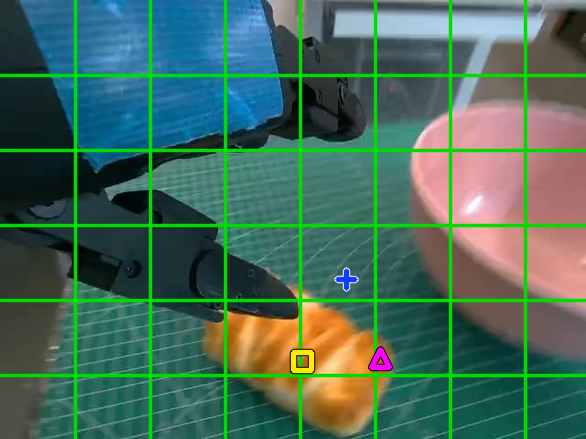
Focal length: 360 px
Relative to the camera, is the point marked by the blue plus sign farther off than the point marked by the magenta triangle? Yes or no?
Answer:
Yes
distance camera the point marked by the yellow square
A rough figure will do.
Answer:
~18cm
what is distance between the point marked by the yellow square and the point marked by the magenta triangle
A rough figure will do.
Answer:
~4cm
